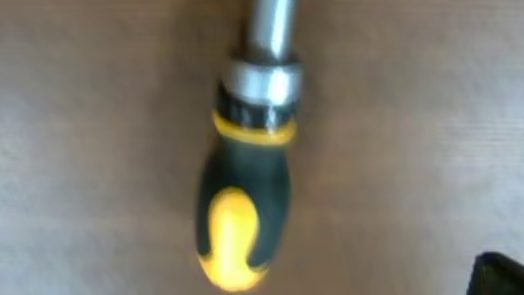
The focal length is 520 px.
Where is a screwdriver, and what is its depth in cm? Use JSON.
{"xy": [247, 180], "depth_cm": 15.2}
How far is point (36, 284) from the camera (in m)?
0.213
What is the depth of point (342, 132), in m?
0.175
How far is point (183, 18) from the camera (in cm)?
15.4
